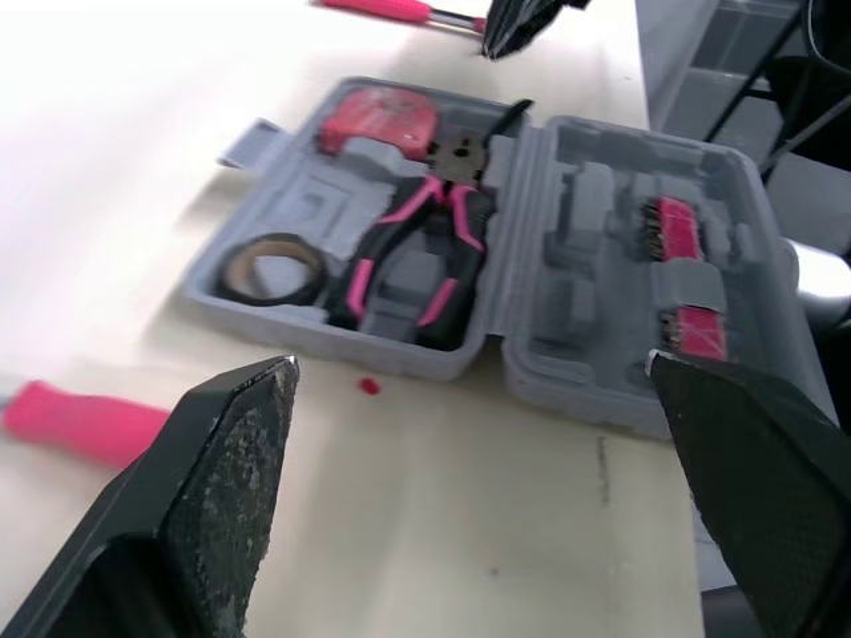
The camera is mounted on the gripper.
true width of the black tape roll located at (275, 245) = 4.3 cm
which nearer the black tape roll located at (275, 245) or the pliers located at (447, 192) = The black tape roll
